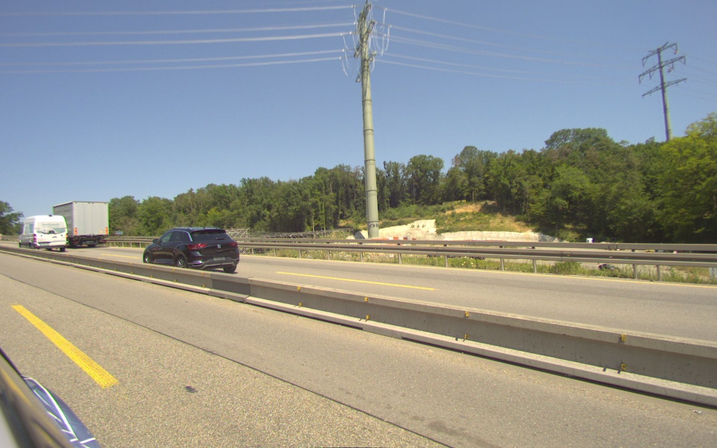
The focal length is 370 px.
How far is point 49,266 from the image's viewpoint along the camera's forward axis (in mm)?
16884

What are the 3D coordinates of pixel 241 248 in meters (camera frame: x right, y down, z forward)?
(-3.19, 0.71, 10.68)

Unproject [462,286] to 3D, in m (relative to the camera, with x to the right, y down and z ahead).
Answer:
(2.61, 1.47, 8.85)

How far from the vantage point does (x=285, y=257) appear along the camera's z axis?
1947 cm

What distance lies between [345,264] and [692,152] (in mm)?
84388

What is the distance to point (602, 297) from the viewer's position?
7.26 metres

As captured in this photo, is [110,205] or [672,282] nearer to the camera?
[672,282]

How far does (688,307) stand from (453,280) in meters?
4.65

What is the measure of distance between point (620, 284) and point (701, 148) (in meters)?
78.5

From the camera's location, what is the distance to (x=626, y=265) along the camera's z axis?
10982 mm

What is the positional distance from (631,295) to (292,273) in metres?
8.98

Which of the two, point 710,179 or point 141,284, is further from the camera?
point 710,179

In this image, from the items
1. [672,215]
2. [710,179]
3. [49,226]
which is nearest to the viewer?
[49,226]

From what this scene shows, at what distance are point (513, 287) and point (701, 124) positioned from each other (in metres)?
87.8

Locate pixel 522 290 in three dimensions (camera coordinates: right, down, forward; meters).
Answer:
(3.63, 1.41, 7.98)

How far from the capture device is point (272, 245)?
19.5 m

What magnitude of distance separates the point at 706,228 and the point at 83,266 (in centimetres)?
9292

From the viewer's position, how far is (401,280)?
999 centimetres

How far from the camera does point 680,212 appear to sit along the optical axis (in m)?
67.1

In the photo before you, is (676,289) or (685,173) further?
(685,173)

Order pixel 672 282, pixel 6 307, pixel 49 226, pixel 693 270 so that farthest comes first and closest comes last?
pixel 49 226, pixel 693 270, pixel 672 282, pixel 6 307

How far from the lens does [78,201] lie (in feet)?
97.9

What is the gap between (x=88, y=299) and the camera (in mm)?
8073
